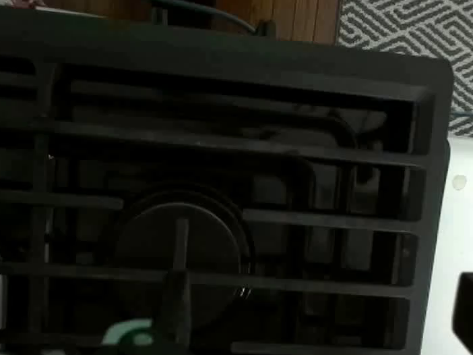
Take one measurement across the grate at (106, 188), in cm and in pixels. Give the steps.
True size ≈ 23.4 cm
Endpoints: (86, 346), (128, 24)
Size in the image = √((128 − 86)² + (346 − 24)²) = 325 px
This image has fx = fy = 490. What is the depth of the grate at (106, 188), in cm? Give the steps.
Distance from the camera = focal length × true size ÷ size in the image = 490 × 23.4 ÷ 325 = 35.3 cm
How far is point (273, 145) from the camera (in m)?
0.36
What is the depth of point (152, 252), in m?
0.39
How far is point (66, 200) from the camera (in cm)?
35.1
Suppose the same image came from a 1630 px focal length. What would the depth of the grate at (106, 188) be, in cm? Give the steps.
Distance from the camera = focal length × true size ÷ size in the image = 1630 × 23.4 ÷ 325 = 117.4 cm
